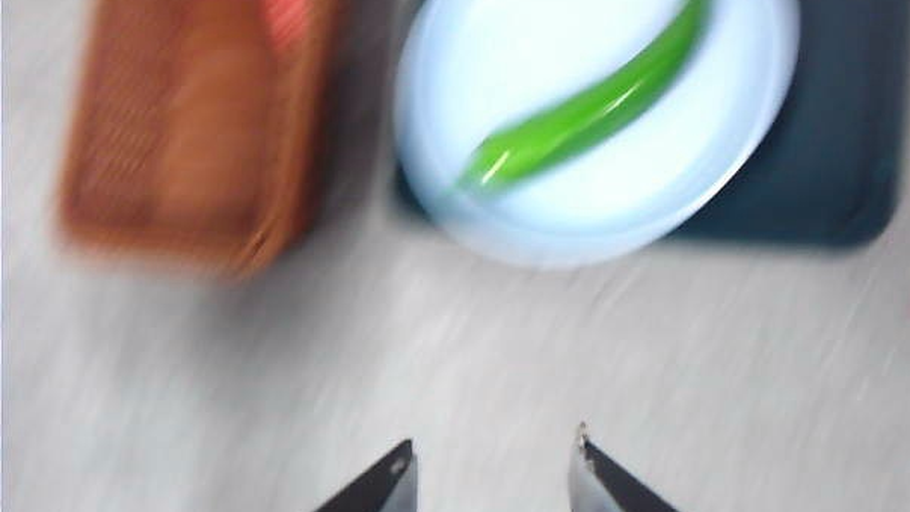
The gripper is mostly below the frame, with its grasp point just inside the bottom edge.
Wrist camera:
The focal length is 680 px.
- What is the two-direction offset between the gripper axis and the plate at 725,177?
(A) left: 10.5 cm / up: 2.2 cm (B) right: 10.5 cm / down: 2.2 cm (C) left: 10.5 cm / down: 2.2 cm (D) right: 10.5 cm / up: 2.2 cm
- (D)
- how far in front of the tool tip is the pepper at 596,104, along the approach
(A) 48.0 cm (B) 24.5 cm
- (B)
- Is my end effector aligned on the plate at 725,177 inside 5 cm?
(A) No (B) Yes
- (A)
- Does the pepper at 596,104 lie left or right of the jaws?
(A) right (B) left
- (A)
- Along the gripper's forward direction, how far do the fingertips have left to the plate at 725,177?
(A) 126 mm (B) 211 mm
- (B)
